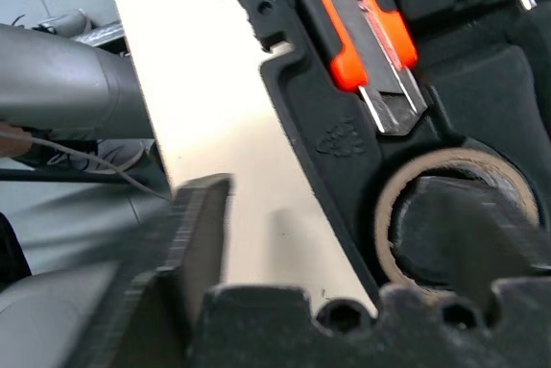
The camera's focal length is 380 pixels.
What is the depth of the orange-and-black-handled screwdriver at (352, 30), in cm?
13.7
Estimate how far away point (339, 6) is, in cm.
13.2
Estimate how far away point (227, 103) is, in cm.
14.7
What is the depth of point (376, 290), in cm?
12.1
